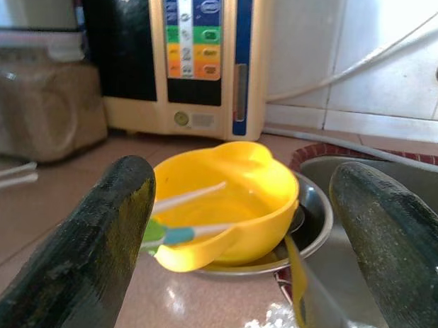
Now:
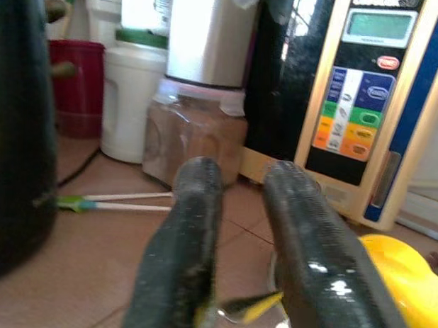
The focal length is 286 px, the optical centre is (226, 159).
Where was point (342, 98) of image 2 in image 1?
[180, 19]
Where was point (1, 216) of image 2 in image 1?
out of view
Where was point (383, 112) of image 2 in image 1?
[220, 26]
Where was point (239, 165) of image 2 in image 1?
[105, 117]
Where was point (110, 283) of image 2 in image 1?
out of view
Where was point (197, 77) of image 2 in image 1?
[7, 21]
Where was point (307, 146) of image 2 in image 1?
[164, 79]
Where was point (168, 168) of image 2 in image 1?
[13, 139]
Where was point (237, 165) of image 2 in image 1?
[102, 118]
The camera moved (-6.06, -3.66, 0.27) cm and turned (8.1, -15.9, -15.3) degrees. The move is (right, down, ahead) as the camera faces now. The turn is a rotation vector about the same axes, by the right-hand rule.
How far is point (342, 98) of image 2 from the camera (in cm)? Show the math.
Same point in image 1: (180, 19)
Lens distortion: small
Without the rotation = (180, 19) rotated by (-8.1, 15.9, 15.3) degrees = (291, 68)
Disparity in x = 291 − 342 = -51 px
Pixels from centre = 291 − 226 = 65 px
Depth = (focal length × move right − pixels from centre × move ahead) / disparity = (286 × (-6.06) − 65 × 0.27) / (-51) = (-1733.16 − 17.55) / (-51) = -1750.71 / (-51) = 34.3 cm
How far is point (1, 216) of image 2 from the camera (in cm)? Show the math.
Same point in image 1: out of view, so can't triangulate
Depth ≈ 20.1 cm
